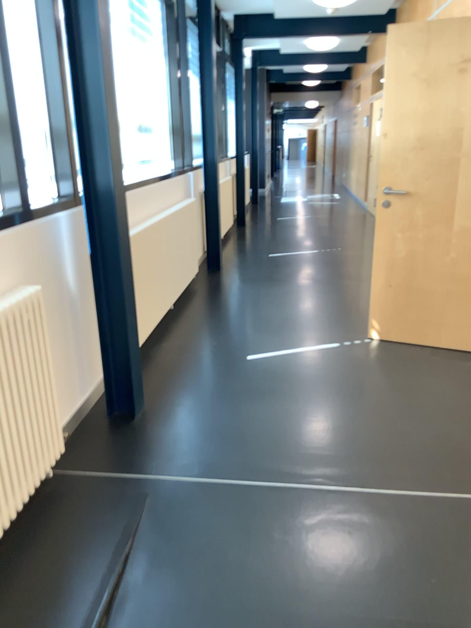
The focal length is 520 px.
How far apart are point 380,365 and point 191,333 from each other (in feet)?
4.65

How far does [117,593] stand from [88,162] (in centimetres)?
175

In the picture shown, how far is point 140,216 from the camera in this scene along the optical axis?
3.56 m

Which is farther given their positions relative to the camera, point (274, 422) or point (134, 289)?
point (134, 289)

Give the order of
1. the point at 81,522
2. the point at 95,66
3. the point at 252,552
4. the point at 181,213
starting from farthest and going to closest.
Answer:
1. the point at 181,213
2. the point at 95,66
3. the point at 81,522
4. the point at 252,552

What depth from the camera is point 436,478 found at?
2.17 metres

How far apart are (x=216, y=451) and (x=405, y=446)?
0.88 meters

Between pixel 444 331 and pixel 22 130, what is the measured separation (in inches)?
109

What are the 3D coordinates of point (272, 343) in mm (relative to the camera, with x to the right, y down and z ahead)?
(271, 260, 3693)

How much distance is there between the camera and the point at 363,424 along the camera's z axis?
2605mm

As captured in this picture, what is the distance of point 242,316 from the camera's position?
4.23 m

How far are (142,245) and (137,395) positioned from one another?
1.18 meters

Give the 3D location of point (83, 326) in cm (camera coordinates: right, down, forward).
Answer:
(-76, 10, 260)

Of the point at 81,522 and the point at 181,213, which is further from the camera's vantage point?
the point at 181,213

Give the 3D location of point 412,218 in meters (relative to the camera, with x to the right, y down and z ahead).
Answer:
(1.15, -0.57, 3.33)

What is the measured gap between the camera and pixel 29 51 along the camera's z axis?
2.36 metres

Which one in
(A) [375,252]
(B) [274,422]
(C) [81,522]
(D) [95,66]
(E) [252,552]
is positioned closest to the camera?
(E) [252,552]

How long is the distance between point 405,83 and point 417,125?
0.85ft

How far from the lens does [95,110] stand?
7.43 feet

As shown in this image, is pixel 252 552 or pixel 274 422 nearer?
pixel 252 552

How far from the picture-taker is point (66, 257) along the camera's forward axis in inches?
96.4

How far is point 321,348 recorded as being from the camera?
141 inches

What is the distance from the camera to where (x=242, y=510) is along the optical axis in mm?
2031
